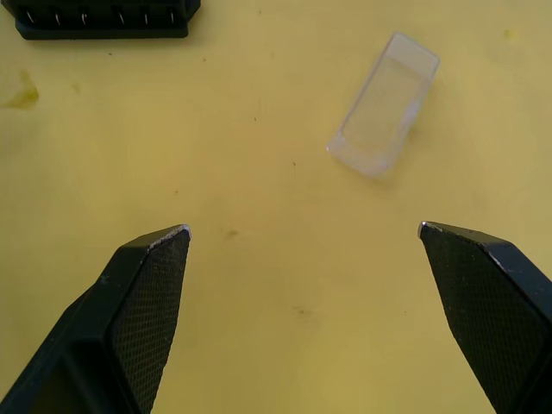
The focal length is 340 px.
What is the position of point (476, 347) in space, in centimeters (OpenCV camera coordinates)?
(4.6, 3.3, 7.6)

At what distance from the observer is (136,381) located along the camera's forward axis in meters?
0.064

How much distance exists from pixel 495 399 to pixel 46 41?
0.261 meters

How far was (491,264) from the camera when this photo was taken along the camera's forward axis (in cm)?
7.0

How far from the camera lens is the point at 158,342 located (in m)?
0.076

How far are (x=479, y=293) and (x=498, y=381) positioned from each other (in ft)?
0.059

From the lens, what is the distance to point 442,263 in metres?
0.092

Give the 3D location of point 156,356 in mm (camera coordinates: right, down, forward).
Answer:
(-27, 34, 75)

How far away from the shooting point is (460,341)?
8.3 cm

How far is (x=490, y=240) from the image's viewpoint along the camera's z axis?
77 mm

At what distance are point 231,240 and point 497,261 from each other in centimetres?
12.8

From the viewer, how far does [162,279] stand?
80 mm

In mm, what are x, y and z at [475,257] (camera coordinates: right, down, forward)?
(46, 12, 76)

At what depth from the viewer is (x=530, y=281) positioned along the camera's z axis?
0.210 ft

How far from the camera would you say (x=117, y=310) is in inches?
2.33

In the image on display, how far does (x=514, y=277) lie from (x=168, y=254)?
78 millimetres
